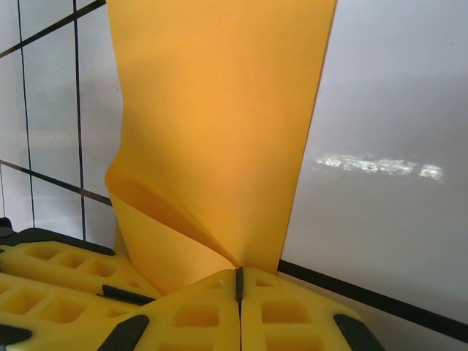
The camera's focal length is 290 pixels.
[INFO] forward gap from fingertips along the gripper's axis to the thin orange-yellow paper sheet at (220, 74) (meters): 0.032
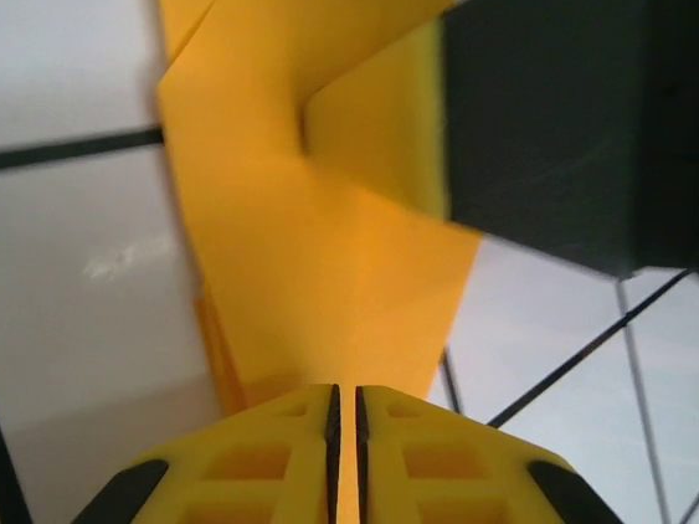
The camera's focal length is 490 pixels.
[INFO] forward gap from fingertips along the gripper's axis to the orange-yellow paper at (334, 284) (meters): 0.030
